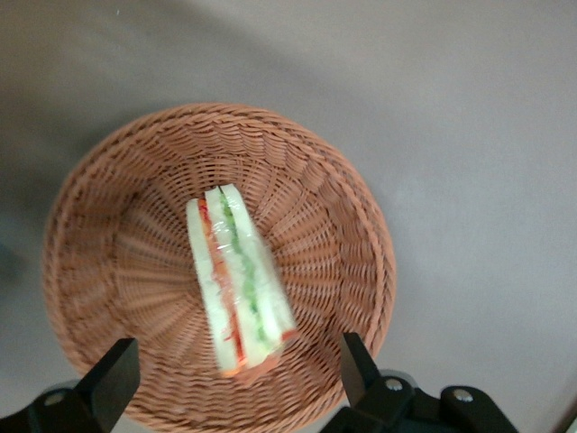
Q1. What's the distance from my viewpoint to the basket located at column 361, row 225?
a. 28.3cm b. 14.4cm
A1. a

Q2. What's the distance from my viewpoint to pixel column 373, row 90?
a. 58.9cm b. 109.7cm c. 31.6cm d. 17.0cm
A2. c

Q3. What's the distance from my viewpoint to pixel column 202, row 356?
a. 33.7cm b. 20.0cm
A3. a

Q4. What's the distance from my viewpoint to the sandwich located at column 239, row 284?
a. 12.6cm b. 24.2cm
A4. b

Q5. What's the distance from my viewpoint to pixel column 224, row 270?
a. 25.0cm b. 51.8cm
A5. a

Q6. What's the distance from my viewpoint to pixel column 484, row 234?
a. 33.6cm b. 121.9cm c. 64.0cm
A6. a

